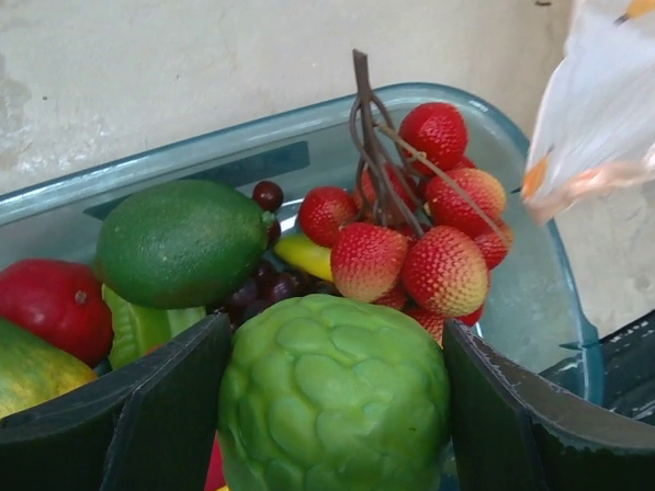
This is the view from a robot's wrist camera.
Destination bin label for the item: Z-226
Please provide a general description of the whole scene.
A dark two-fingered gripper holds a bumpy green object resembling a fruit over a translucent container. The container holds an assortment of fruit-like items, including a smooth dark green one, a cluster of textured red ones on brown stems, and small dark round ones. The container rests on a pale surface, and part of a whitish plastic item with orange markings is visible at the upper right.
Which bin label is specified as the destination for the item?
Z-226
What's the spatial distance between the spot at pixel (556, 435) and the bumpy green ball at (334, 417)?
5.6cm
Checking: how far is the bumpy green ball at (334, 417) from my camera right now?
10.7cm
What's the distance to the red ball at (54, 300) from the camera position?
25.1cm
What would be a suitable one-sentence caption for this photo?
A gripper grasps a bumpy green item above a container of colourful fruit-like objects.
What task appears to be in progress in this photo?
Handling fruit with a gripper
